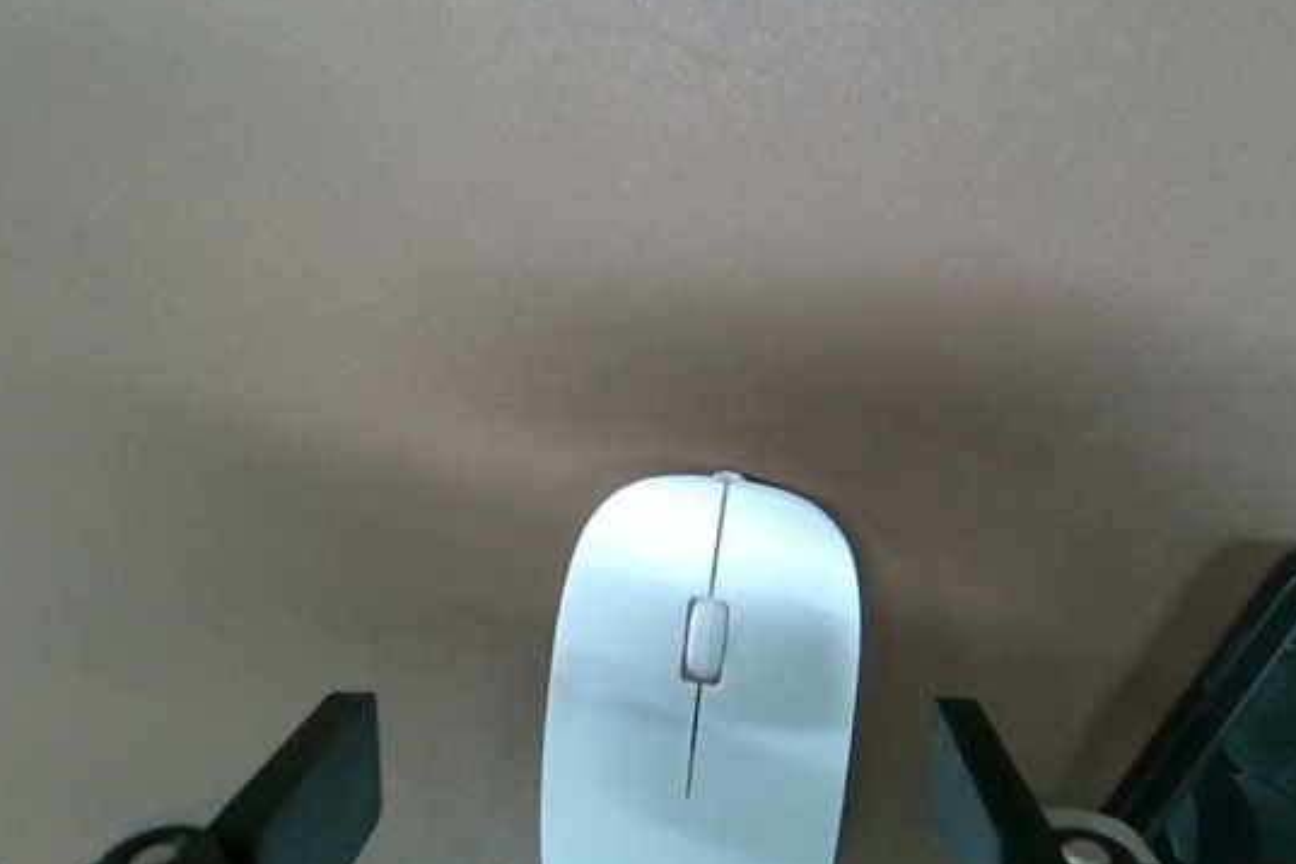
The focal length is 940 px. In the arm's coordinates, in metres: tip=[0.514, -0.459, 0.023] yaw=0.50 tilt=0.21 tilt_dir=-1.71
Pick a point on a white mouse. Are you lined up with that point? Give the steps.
White mouse: pixel (710, 621)
Where the gripper would land: (670, 670)
Offset right in the picture ≈ 0.008 m
Offset up in the picture ≈ 0.010 m
Picture right, in the arm's axes = (cos(yaw), sin(yaw)) = (cos(0.50), sin(0.50)) = (0.878, 0.479)
Picture up, in the arm's axes = (-sin(yaw), cos(yaw)) = (-0.479, 0.878)
Move = offset right × picture right + offset up × picture up = 0.008 × (0.878, 0.479) + 0.010 × (-0.479, 0.878) = (0.002, 0.013) m
Goal = tip + move = (0.514, -0.459) + (0.002, 0.013) = (0.516, -0.446) m
Distance to move = √(0.002² + 0.013²) = 0.013 m
Lined up (within 0.02 m)? 0.013 < 0.02, so yes
